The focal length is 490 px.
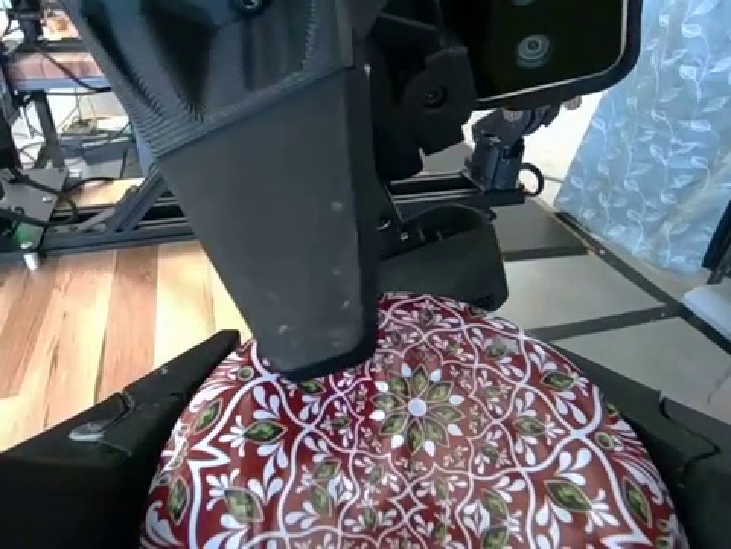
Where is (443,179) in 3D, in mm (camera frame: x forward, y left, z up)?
(688, -106, 131)

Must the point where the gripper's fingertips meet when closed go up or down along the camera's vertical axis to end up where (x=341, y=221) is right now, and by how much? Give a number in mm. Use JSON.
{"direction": "up", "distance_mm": 27}

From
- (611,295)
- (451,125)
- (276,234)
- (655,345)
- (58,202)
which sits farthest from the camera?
(611,295)

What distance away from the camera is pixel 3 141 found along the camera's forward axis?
470 mm

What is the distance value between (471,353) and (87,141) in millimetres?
2706

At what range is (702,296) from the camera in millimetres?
720

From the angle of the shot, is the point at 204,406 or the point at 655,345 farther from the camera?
the point at 655,345

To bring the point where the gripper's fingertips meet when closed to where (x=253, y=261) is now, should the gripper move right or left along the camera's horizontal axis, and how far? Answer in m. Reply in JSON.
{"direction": "left", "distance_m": 0.017}

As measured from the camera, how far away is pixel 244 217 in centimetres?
6.4

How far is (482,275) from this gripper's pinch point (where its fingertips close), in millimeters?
66

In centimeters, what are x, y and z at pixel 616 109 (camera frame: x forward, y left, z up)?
(229.3, -112.2, 74.3)

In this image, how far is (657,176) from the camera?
221.2 centimetres

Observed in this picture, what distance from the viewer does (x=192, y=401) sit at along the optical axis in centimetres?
7.0

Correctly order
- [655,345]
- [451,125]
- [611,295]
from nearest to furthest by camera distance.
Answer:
[451,125]
[655,345]
[611,295]

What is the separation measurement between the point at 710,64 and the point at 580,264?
87.3 cm

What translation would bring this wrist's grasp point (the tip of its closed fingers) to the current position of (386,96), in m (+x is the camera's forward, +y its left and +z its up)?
(0.026, -0.003, 0.069)

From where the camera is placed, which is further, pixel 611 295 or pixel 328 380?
pixel 611 295

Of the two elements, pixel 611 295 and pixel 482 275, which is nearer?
pixel 482 275

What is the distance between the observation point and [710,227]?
209.3 centimetres

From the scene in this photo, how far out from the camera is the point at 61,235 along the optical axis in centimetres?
52.4

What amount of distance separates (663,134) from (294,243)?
8.136 ft

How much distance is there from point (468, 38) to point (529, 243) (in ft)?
7.909

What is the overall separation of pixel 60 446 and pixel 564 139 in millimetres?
3046

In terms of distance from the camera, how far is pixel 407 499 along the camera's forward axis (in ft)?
0.198

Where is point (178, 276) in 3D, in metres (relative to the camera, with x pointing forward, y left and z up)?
(0.507, 0.197, -0.002)

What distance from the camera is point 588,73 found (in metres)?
0.134

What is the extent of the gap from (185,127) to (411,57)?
0.285ft
